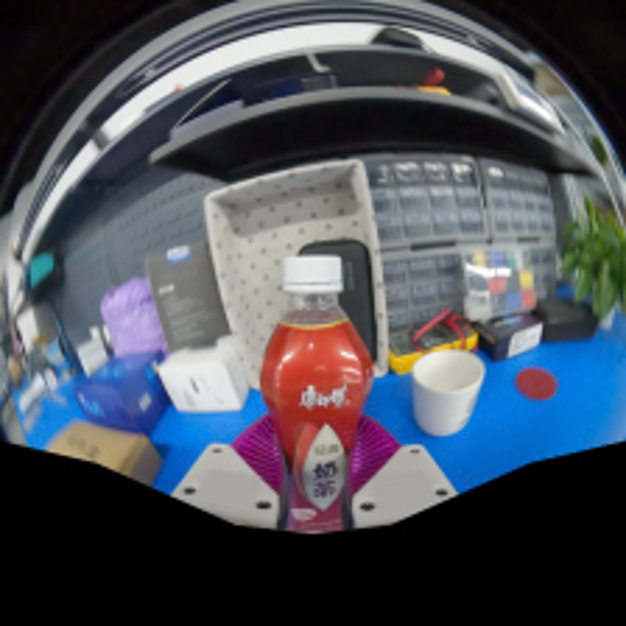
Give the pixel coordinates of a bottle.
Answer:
(317, 392)
